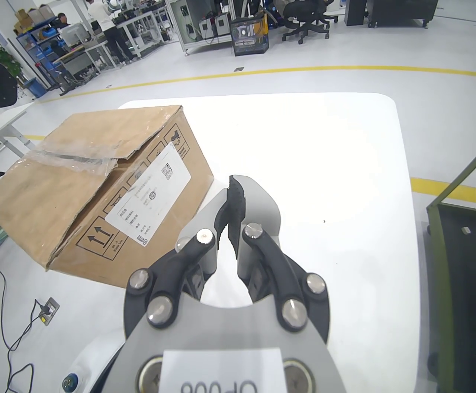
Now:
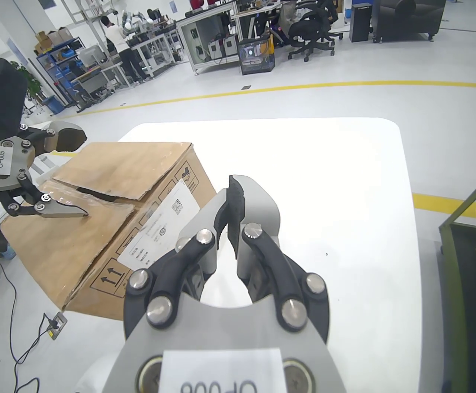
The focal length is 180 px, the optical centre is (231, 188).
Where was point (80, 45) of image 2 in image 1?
[62, 23]
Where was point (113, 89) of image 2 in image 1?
[98, 70]
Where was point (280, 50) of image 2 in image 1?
[274, 32]
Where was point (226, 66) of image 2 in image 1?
[218, 46]
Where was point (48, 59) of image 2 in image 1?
[28, 39]
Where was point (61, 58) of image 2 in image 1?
[42, 38]
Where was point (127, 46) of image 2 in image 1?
[112, 24]
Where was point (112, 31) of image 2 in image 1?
[96, 7]
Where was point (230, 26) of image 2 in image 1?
[222, 4]
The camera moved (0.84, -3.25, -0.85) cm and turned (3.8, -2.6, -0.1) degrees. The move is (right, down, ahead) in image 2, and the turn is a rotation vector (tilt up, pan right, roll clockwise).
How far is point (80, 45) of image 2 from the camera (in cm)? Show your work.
Match in image 1: (62, 23)
Lens distortion: too large to triangulate
Depth ≈ 417.9 cm
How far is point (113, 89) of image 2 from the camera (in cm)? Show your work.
Match in image 1: (98, 70)
Lens distortion: too large to triangulate
Depth ≈ 463.7 cm
